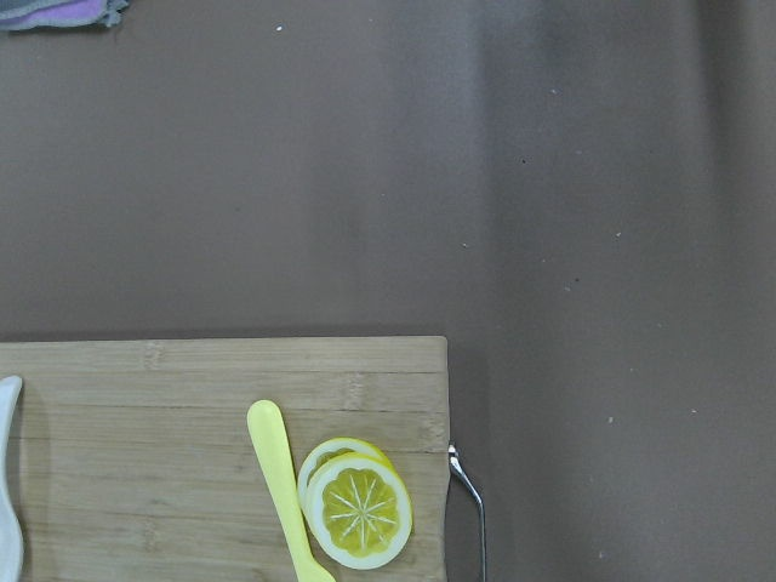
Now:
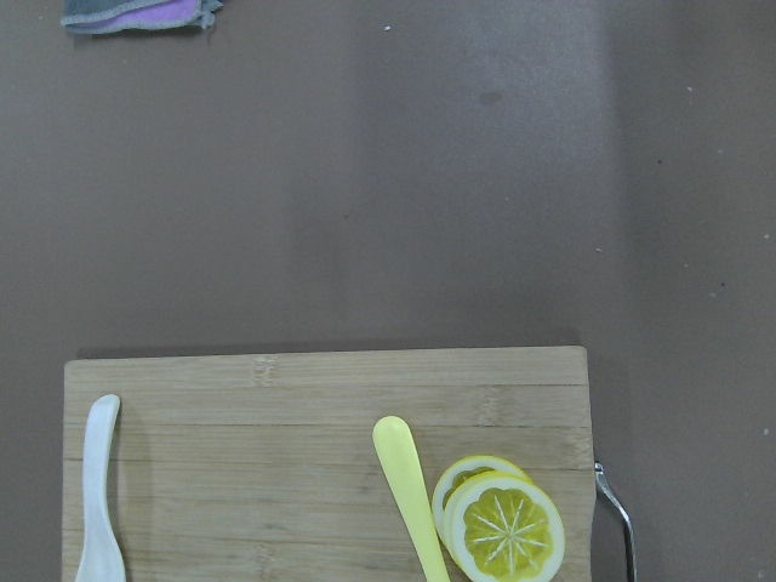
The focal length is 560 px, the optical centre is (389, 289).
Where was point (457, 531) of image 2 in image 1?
[317, 508]
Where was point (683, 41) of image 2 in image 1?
[550, 45]
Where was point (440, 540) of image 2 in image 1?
[304, 516]
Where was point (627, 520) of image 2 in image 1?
[480, 502]
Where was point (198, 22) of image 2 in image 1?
[104, 20]
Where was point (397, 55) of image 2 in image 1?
[287, 54]
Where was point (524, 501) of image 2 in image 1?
[376, 481]
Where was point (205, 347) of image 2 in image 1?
[105, 332]
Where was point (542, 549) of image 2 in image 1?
[391, 526]
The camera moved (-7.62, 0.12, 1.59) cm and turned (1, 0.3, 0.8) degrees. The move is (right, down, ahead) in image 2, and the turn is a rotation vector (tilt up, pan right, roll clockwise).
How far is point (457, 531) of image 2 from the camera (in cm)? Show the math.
In image 1: (317, 508)
Lens distortion: small
Corrected for the turn = (317, 508) rotated by (-1, -0.3, -0.8) degrees = (317, 521)
Parallax in x = 317 - 457 = -140 px
Pixels from centre = 317 - 389 = -72 px
Depth = (focal length * move right - pixels from centre * move ahead) / parallax = (560 * (-7.62) - (-72) * 1.59) / (-140) = (-4267.2 - (-114.48)) / (-140) = -4152.72 / (-140) = 29.7 cm
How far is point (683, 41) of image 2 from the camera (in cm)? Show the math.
In image 1: (550, 45)
Lens distortion: small
Corrected for the turn = (550, 45) rotated by (-1, -0.3, -0.8) degrees = (542, 55)
Parallax in x = 542 - 683 = -141 px
Pixels from centre = 542 - 389 = 153 px
Depth = (focal length * move right - pixels from centre * move ahead) / parallax = (560 * (-7.62) - 153 * 1.59) / (-141) = (-4267.2 - 243.27) / (-141) = -4510.47 / (-141) = 32.0 cm
